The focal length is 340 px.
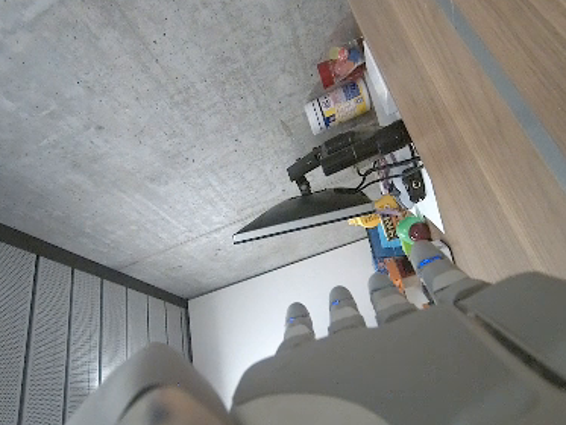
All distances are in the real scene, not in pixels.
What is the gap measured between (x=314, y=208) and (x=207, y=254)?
1.29m

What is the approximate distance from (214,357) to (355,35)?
2031 mm

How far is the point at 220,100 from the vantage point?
3.858 ft

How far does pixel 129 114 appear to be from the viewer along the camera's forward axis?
44.24 inches

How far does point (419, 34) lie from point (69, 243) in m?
1.78

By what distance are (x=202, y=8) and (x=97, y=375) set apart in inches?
62.57

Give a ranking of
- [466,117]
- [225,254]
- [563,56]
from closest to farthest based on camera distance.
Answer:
[563,56], [466,117], [225,254]

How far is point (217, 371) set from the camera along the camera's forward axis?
89.35 inches

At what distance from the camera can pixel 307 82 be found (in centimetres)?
121.3

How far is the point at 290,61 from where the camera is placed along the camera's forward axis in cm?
112.7

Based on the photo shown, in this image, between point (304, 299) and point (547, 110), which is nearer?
point (547, 110)

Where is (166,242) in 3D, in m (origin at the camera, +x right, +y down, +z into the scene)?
(-0.663, 0.156, 1.835)

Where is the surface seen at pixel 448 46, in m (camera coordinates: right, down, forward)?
(0.148, -0.137, 0.332)

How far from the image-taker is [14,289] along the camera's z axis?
1.33 metres

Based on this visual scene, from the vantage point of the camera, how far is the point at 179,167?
1387mm

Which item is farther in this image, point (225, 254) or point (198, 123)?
point (225, 254)

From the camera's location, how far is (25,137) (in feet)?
3.57

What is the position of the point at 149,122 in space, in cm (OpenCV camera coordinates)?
(-47.2, -28.8, 117.0)

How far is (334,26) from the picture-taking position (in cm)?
106.9

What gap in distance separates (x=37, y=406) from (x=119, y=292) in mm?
739

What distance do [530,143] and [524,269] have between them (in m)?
0.12

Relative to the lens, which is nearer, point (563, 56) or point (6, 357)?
point (563, 56)

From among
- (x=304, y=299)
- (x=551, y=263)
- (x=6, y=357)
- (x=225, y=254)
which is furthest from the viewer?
(x=304, y=299)
